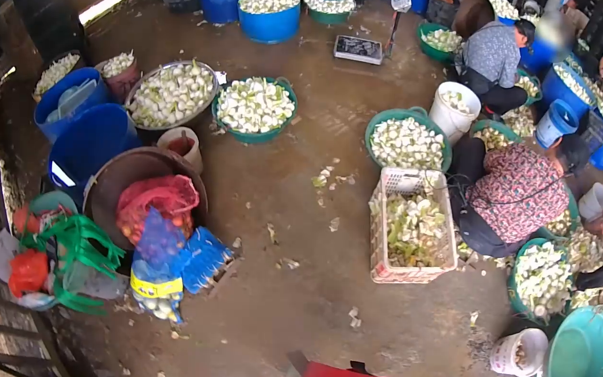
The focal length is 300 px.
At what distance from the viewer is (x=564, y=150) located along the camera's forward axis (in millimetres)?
810

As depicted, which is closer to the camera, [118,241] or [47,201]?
[47,201]

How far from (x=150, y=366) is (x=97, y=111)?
4.417ft

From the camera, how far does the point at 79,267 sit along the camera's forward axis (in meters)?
0.867

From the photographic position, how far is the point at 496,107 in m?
1.738

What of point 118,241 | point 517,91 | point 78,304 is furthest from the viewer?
point 517,91

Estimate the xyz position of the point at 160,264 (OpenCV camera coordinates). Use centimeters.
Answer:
(-66.4, 36.0, 123.9)

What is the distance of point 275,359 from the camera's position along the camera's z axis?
118.3cm

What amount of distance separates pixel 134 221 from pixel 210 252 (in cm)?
39.0

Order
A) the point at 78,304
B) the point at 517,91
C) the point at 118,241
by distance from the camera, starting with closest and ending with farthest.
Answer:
the point at 78,304 < the point at 118,241 < the point at 517,91

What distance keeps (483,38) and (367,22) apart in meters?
1.645

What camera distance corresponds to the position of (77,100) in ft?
4.806

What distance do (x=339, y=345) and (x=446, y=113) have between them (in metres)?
1.393

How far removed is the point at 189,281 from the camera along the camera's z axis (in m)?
1.210

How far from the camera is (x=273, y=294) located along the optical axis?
4.355 feet

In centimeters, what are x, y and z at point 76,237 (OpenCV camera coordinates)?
(-87.7, 20.0, 88.8)

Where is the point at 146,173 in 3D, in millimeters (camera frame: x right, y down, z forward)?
(-755, -68, 1297)

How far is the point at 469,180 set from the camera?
1.149 m

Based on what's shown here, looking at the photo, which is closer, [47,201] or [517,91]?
[47,201]

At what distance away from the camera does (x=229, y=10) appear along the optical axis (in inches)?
91.24

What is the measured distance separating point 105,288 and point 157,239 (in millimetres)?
444

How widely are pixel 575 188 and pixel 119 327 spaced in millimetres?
3132
